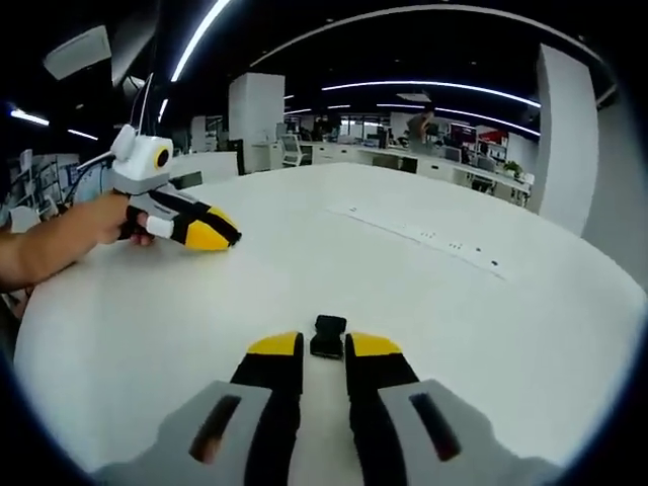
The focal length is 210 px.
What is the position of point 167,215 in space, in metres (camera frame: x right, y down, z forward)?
(-0.173, -0.030, 0.191)

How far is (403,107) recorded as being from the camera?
4350 mm

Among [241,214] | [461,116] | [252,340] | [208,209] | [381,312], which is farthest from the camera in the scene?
[461,116]

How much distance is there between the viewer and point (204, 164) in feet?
5.40

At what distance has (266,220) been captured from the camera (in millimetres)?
305

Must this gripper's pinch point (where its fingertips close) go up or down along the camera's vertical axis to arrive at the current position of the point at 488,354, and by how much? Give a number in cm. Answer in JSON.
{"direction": "down", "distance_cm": 2.4}

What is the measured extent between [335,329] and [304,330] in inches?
0.87

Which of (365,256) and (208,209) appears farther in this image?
(208,209)

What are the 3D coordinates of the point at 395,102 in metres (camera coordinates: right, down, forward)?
(1.829, -3.538, 4.345)

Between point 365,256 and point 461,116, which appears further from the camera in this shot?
point 461,116

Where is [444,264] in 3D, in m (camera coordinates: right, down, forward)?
(0.132, 0.024, 0.205)

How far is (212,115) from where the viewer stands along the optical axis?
4452 millimetres

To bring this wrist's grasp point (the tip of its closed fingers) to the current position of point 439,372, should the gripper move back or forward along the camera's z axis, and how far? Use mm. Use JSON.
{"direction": "back", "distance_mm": 28}

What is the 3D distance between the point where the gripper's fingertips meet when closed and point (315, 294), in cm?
4.7

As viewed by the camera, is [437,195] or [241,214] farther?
[437,195]

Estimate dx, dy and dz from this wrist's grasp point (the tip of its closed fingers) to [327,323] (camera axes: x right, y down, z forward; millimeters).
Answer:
(-8, -3, 5)

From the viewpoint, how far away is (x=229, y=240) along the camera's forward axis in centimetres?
23.6

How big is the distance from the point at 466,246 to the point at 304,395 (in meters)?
0.26

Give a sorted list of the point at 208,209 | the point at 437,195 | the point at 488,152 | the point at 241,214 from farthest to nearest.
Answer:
the point at 488,152 → the point at 437,195 → the point at 241,214 → the point at 208,209

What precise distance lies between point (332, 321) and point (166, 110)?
655.1cm

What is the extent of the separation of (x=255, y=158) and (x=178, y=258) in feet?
14.94

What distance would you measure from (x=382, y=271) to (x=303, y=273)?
0.243ft

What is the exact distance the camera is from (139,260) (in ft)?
0.65

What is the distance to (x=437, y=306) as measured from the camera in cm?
15.2

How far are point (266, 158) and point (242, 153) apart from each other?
1.864 ft

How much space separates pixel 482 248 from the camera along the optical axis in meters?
0.24

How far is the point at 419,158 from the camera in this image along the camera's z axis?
6.092 feet
